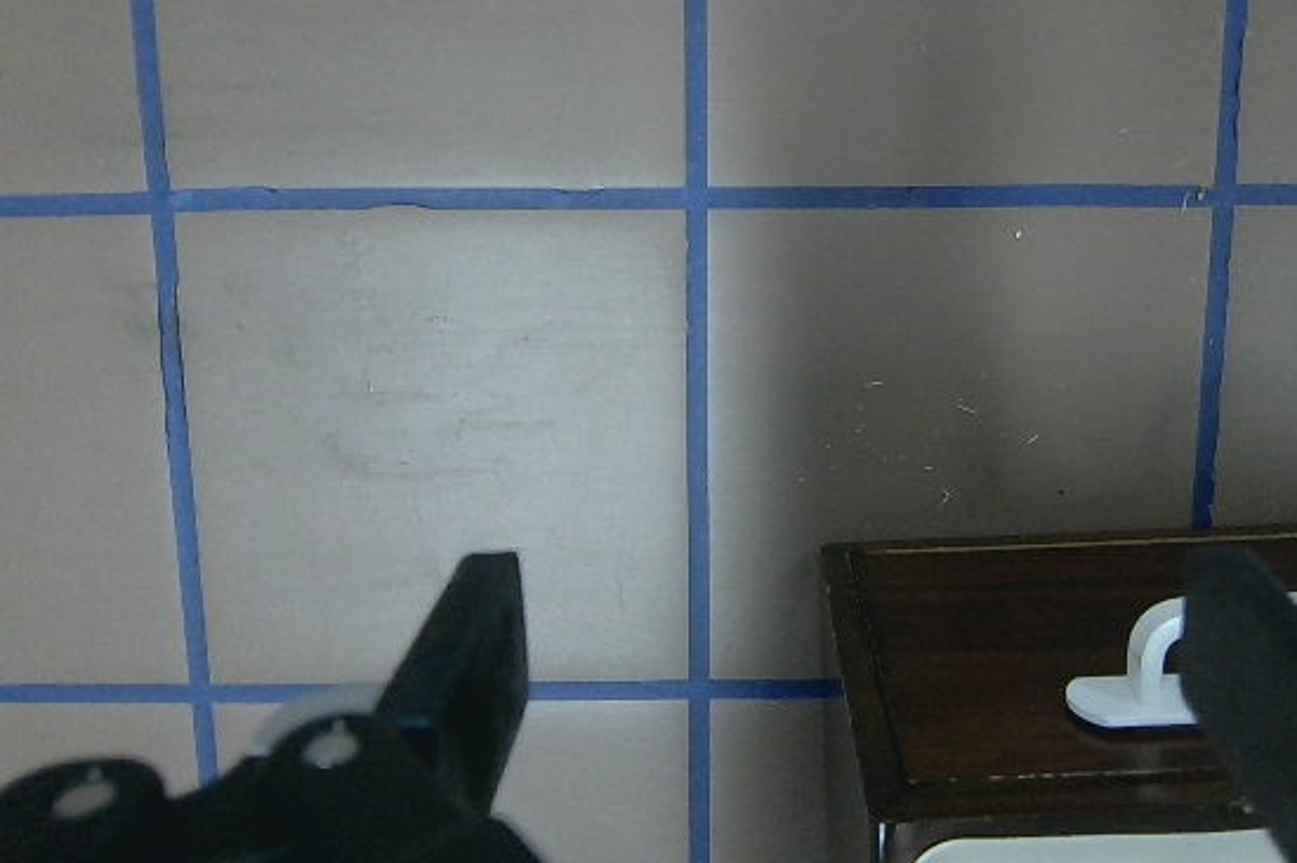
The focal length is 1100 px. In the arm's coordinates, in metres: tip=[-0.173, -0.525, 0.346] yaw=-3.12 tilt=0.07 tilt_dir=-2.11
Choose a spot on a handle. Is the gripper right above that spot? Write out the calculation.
Handle: pixel (1135, 699)
Going straight down, the gripper lands at: (787, 270)
Gap right in the image ≈ 0.105 m
Gap up in the image ≈ -0.119 m
Image right, in the arm's axes = (cos(yaw), sin(yaw)) = (cos(-3.12), sin(-3.12)) = (-1.000, -0.022)
Image up, in the arm's axes = (-sin(yaw), cos(yaw)) = (0.022, -1.000)
Move = gap right × image right + gap up × image up = 0.105 × (-1.000, -0.022) + (-0.119) × (0.022, -1.000) = (-0.108, 0.117) m
Target = tip + move = (-0.173, -0.525) + (-0.108, 0.117) = (-0.281, -0.408) m
Distance to move = √((-0.108)² + 0.117²) = 0.159 m
Lined up (within 0.02 m)? 0.159 ≥ 0.02, so no
